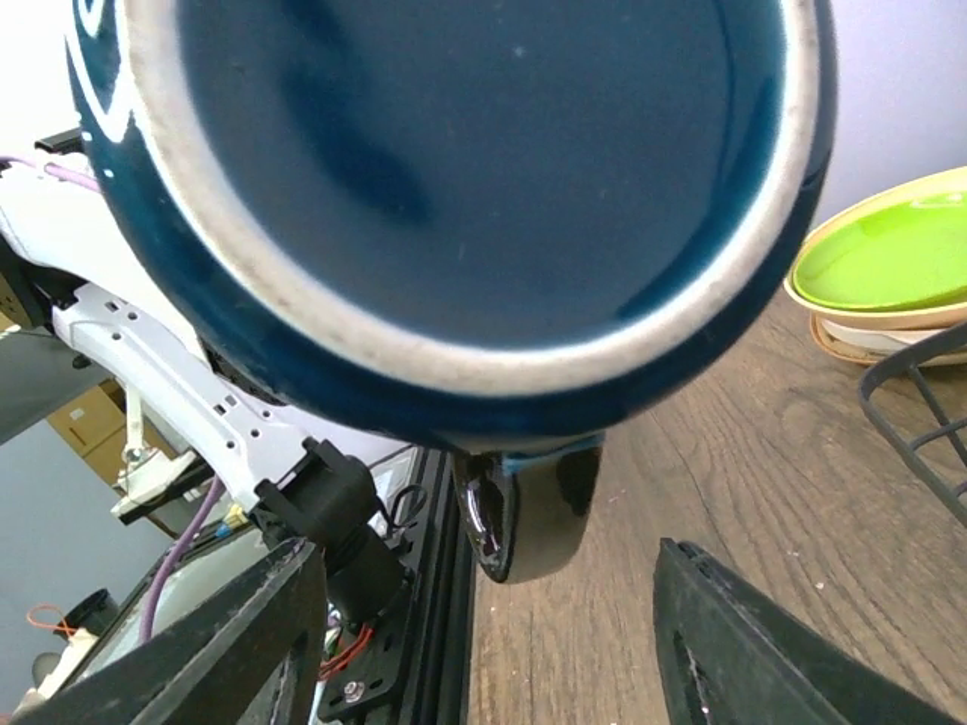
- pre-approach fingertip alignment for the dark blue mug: left 0.3 cm, up 5.9 cm
